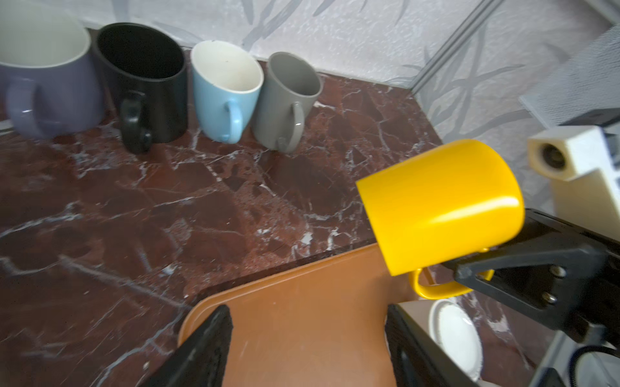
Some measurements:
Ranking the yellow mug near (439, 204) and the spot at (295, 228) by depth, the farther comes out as the spot at (295, 228).
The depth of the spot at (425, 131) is 65 cm.
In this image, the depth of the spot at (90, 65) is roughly 22 cm.
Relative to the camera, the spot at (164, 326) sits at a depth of 21 cm.
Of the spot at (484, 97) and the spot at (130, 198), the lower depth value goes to the spot at (130, 198).
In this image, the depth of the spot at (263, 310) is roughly 25 cm.
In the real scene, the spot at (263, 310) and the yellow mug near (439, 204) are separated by 22 cm, point to point.
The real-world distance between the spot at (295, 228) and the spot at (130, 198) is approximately 20 cm.
